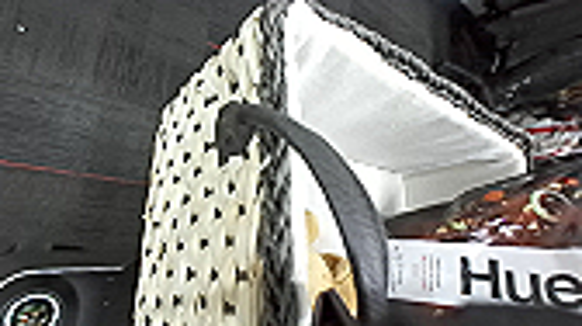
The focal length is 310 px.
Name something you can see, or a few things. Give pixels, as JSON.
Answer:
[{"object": "printed package", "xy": [486, 244]}, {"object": "basket", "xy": [209, 216]}]

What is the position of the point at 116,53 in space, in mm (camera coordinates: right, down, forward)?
(-417, -287, 753)

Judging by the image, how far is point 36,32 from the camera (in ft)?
2.174

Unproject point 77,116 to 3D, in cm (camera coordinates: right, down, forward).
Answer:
(-46.4, -12.3, 68.4)

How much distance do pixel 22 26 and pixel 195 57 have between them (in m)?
0.378

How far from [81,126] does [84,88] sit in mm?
91

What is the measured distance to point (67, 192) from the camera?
66.0 cm

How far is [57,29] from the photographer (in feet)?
2.253

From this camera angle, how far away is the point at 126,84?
2.480ft

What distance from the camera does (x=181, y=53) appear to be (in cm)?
85.7

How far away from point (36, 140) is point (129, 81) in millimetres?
240

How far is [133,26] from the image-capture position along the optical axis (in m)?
0.786

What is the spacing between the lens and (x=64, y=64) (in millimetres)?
685

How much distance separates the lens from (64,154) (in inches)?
25.91

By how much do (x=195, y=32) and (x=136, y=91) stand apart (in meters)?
0.263
